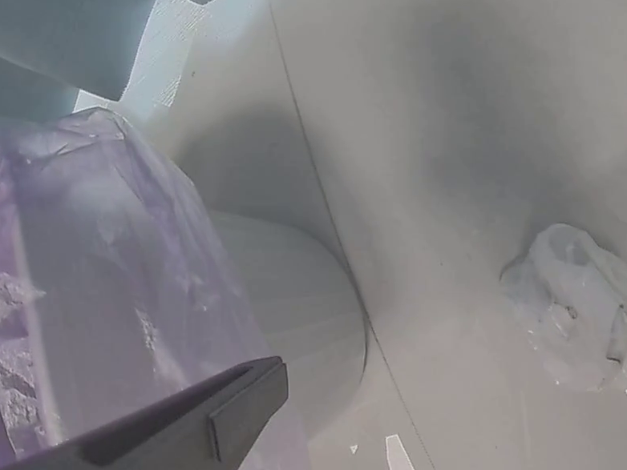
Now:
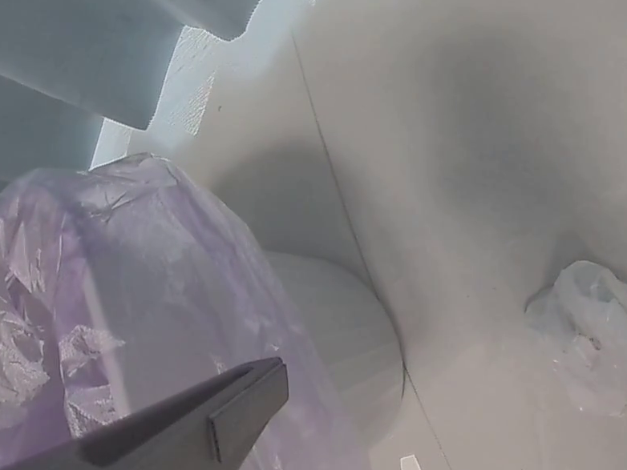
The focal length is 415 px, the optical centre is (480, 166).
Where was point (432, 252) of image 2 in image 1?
[404, 218]
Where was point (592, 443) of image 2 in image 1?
[570, 420]
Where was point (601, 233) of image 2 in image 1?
[581, 198]
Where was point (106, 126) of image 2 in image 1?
[80, 97]
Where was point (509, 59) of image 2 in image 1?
[488, 19]
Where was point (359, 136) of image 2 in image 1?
[332, 99]
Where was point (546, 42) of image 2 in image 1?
[527, 2]
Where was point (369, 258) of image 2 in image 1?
[340, 224]
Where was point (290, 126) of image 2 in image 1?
[263, 90]
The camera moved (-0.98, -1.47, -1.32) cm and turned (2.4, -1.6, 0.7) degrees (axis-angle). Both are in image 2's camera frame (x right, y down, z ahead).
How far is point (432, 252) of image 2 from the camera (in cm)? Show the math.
Match in image 1: (404, 218)
Lens distortion: small
With the camera's turn undone = (404, 218) rotated by (-2.4, 1.6, -0.7) degrees = (416, 236)
Parallax in x = 416 − 432 = -16 px
Pixels from centre = 416 − 480 = -64 px
Depth = (focal length × move right − pixels from centre × move ahead) ÷ parallax = (415 × (-0.98) − (-64) × (-1.32)) ÷ (-16) = (-406.7 − 84.48) ÷ (-16) = -491.18 ÷ (-16) = 30.7 cm
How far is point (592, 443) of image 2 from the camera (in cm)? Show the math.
Match in image 1: (570, 420)
Lens distortion: too large to triangulate
Estimated depth ≈ 25.6 cm
